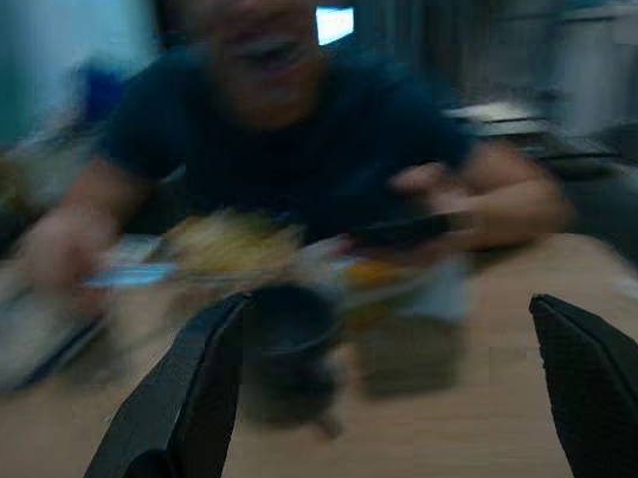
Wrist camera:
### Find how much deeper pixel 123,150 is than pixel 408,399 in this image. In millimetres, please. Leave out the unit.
288

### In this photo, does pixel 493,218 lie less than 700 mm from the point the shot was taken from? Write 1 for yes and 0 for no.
1

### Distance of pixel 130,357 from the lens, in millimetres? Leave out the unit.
425

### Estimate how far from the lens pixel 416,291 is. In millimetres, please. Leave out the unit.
438

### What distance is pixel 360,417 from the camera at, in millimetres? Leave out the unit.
343

